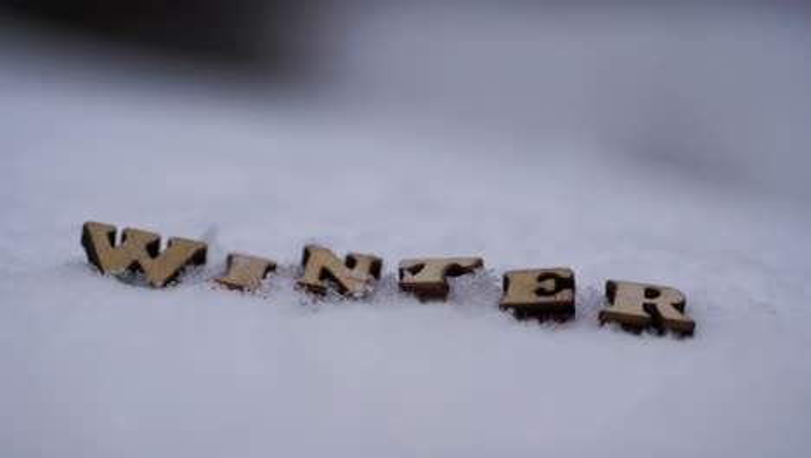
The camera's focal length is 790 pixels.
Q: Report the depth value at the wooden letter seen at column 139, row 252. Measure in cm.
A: 13.8
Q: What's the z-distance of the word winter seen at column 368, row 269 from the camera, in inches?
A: 5.4
